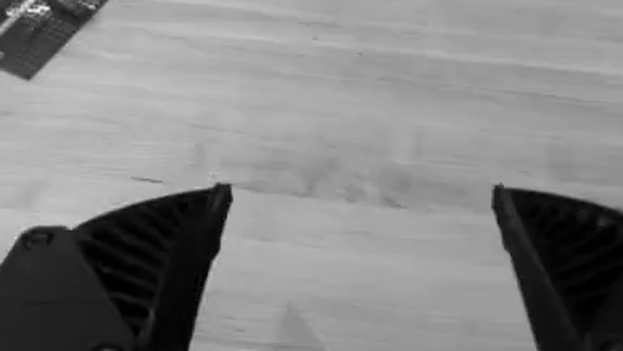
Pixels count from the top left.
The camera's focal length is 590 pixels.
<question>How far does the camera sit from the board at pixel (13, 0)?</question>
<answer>68.1 centimetres or so.</answer>
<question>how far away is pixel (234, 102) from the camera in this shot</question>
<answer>Pixel (234, 102) sits about 59.8 centimetres away.</answer>
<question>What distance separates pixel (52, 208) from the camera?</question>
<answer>Estimated at 54.9 centimetres.</answer>
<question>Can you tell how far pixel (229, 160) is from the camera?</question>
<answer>That's 56.3 centimetres.</answer>
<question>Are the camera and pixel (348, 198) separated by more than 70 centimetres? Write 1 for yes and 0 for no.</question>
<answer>0</answer>
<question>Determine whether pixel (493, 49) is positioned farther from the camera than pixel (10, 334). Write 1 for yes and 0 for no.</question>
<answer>1</answer>
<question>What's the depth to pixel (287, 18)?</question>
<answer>Around 65.4 centimetres.</answer>
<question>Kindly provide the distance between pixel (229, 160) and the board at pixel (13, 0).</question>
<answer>Just about 33.8 centimetres.</answer>
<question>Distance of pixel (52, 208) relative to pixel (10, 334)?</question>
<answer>46.2 centimetres</answer>
